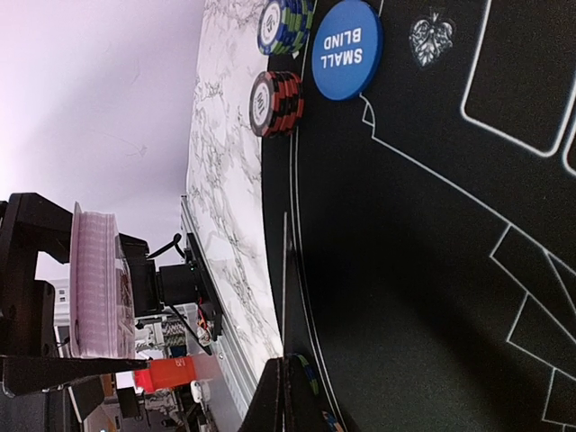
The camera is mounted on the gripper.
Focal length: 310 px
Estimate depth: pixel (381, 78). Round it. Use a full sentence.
Pixel (381, 78) lies at roughly 11cm from the camera.
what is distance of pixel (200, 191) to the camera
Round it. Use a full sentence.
Pixel (200, 191) appears at a camera distance of 44cm.
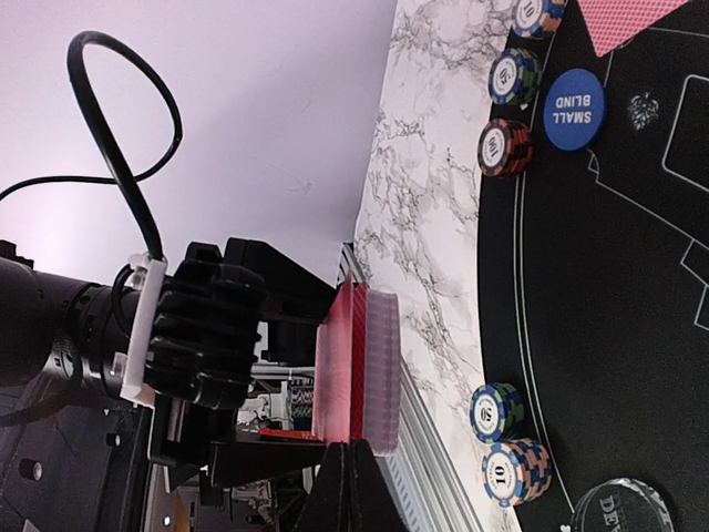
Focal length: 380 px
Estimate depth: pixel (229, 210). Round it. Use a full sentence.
Pixel (229, 210) lies at roughly 65cm from the camera.
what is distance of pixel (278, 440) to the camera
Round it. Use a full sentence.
Pixel (278, 440) appears at a camera distance of 15cm.
